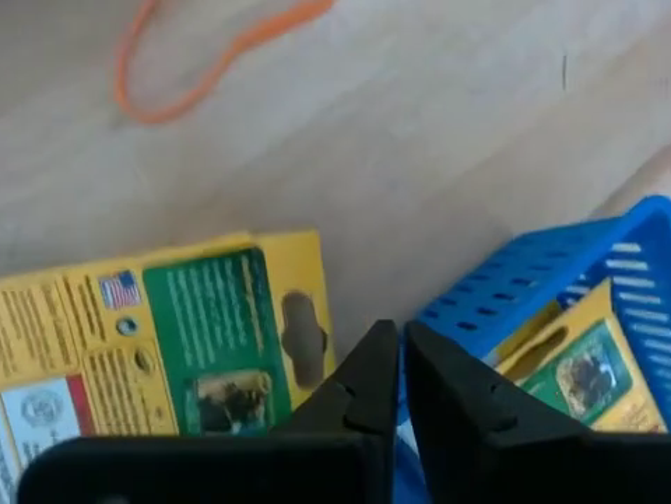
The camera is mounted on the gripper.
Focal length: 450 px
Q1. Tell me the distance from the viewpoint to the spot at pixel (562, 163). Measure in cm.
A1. roughly 17.7cm

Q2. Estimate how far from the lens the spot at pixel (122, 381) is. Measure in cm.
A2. roughly 12.9cm

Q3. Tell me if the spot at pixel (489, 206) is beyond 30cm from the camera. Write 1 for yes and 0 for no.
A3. 0

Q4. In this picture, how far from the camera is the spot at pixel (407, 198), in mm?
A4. roughly 160mm

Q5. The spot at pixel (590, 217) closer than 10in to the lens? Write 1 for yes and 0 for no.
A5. 1

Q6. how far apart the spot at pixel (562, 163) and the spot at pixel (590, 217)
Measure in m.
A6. roughly 0.028m

